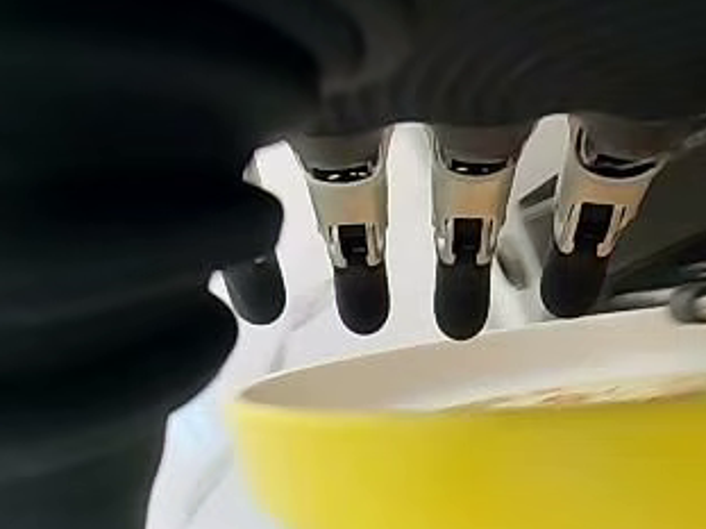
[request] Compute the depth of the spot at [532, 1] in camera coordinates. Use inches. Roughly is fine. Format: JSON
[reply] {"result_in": 3}
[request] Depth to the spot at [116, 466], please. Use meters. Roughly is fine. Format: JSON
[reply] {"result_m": 0.06}
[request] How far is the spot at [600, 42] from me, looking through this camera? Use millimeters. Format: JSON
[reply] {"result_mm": 82}
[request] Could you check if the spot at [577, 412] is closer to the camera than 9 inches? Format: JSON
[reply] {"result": true}
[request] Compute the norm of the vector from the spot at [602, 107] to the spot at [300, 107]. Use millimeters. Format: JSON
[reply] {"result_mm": 44}
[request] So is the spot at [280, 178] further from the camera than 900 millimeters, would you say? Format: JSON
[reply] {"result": false}
